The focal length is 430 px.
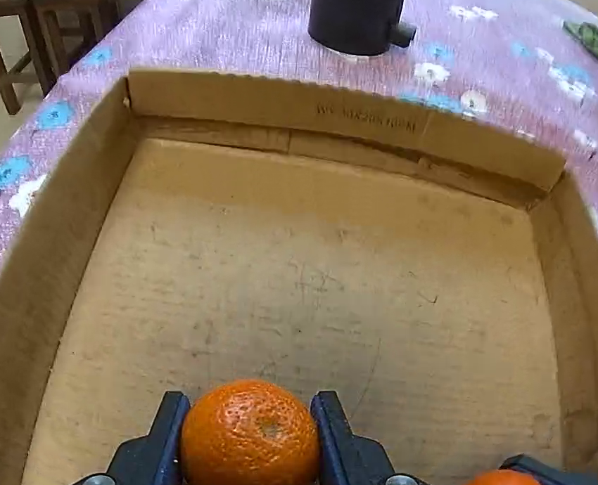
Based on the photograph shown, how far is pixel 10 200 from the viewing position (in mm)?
156

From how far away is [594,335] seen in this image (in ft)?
0.47

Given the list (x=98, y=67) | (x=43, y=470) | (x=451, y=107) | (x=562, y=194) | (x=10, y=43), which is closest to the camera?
(x=43, y=470)

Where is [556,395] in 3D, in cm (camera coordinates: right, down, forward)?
(10.8, 5.8, 14.8)

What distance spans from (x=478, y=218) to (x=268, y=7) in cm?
20.7

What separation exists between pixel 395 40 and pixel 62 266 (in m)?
0.24

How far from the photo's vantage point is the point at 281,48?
250 millimetres

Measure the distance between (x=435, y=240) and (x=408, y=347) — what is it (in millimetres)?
52

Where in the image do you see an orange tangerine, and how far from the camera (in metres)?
[248, 444], 0.088 metres

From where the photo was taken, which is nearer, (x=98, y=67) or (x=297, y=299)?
(x=297, y=299)

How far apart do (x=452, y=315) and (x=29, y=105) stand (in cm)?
161.7

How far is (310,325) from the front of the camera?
14.5cm

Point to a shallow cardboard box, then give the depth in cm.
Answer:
(342,110), 17.3 cm

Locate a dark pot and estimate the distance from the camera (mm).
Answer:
[359,1], 233 mm

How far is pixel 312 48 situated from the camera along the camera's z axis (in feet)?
0.84

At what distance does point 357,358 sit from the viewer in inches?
5.56

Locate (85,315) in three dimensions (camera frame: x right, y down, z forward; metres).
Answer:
(-0.073, 0.024, 0.134)

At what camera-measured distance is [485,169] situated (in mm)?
185

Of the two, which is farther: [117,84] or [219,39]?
[219,39]

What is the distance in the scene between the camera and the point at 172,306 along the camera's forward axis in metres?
0.14
